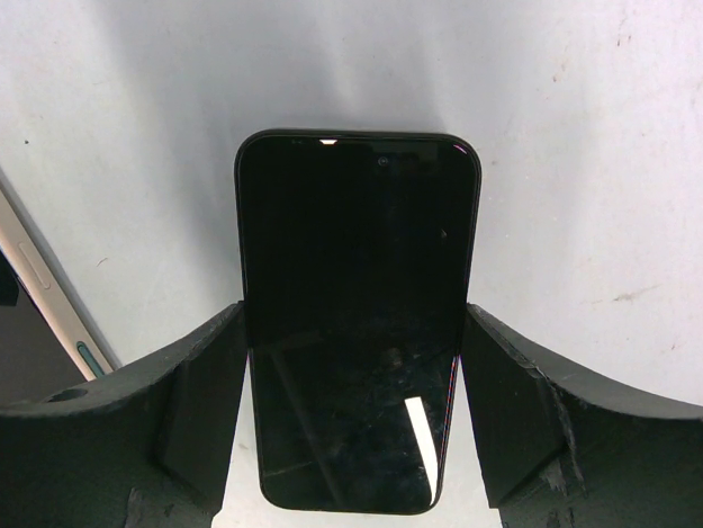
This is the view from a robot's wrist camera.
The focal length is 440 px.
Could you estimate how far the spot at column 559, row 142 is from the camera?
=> About 14.1 centimeters
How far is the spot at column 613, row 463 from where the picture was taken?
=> About 5.9 centimeters
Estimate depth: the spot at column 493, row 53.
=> About 13.4 centimeters
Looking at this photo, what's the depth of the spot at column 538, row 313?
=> About 16.0 centimeters
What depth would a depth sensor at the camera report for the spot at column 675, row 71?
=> About 13.3 centimeters
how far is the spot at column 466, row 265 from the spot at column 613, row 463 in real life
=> About 8.1 centimeters
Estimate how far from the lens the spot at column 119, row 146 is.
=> About 14.9 centimeters
